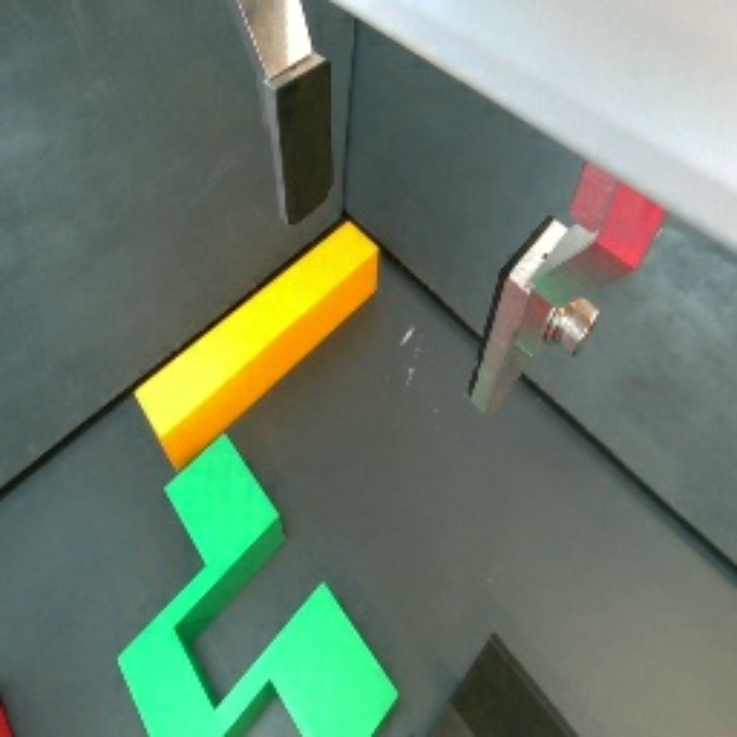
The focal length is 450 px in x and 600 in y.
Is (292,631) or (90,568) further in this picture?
(90,568)

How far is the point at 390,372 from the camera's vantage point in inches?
14.20

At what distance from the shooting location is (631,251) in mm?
94

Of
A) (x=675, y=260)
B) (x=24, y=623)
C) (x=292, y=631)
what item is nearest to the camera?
(x=292, y=631)

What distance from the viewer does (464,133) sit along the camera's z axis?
1.244 feet

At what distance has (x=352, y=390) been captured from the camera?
13.86 inches

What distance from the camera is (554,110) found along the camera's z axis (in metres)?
0.06

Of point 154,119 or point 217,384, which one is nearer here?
point 217,384

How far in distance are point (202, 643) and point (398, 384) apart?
0.19 m

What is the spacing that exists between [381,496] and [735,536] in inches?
8.90

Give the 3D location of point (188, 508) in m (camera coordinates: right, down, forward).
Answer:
(-0.104, 0.062, 0.274)

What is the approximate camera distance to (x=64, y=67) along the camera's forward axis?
0.31m

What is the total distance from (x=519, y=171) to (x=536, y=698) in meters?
0.28

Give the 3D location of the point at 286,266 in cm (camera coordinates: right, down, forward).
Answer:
(-6.7, -7.2, 41.2)

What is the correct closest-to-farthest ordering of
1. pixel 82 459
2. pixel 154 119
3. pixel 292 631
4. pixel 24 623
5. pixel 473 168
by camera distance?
pixel 292 631
pixel 24 623
pixel 82 459
pixel 154 119
pixel 473 168

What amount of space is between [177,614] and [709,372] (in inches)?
13.62

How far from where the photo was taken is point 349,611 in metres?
0.28

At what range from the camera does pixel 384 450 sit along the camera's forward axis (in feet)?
1.08

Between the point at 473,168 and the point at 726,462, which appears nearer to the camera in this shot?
the point at 726,462

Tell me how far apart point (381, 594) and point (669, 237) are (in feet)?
0.86

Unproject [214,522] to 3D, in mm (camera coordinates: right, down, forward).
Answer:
(-87, 68, 270)

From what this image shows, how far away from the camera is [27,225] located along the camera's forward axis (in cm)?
30.4
